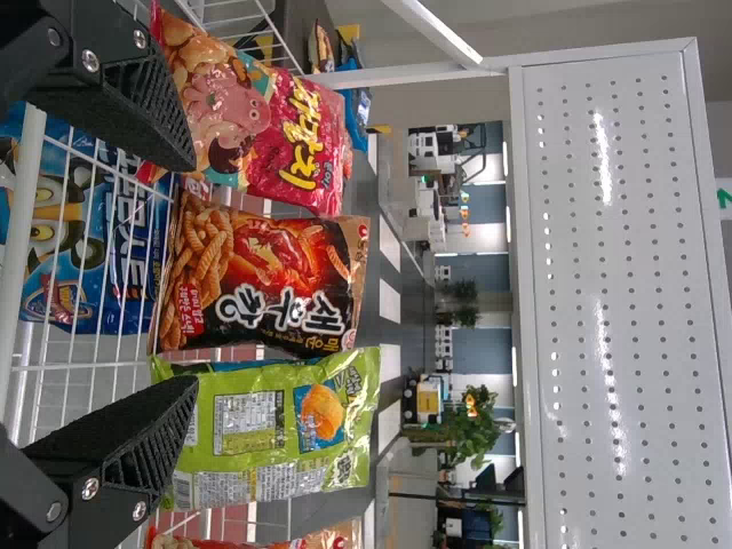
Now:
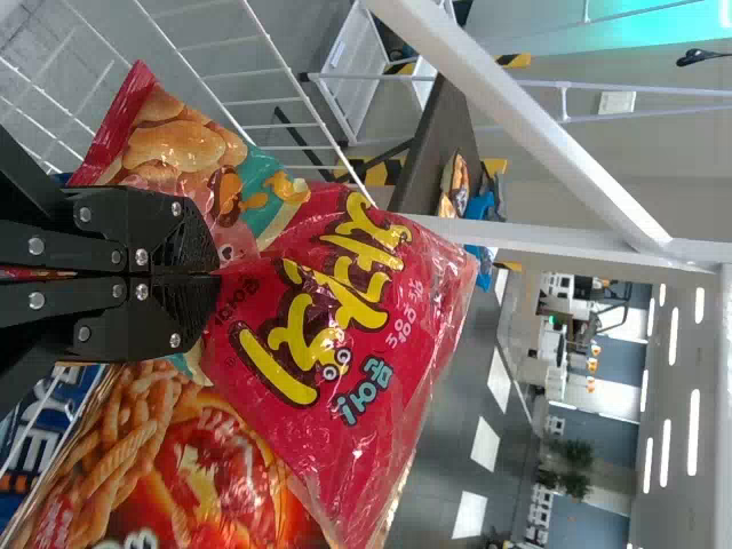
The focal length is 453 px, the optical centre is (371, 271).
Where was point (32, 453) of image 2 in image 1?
[134, 274]
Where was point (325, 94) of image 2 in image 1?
out of view
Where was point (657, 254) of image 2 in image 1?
[476, 69]
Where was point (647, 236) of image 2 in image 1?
[469, 57]
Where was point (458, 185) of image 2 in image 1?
[324, 56]
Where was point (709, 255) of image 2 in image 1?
[502, 63]
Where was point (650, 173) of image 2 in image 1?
[482, 20]
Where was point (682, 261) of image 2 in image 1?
[489, 71]
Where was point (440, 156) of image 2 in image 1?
[303, 28]
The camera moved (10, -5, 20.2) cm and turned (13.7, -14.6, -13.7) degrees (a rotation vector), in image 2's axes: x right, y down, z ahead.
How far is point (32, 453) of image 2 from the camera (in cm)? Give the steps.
In image 1: (134, 274)
Lens distortion: small
With the camera's turn undone = (134, 274) rotated by (-13.7, 14.6, 13.7) degrees = (256, 339)
Disparity in x = 256 - 32 = 224 px
Pixels from centre = 256 - 371 = -115 px
Depth = (focal length * move right - pixels from centre * move ahead) / disparity = (453 * 10 - (-115) * 20.2) / 224 = (4530 - (-2323)) / 224 = 6853 / 224 = 30.6 cm
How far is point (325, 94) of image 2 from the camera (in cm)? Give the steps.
In image 1: out of view, so can't triangulate
Estimated depth: about 193.1 cm
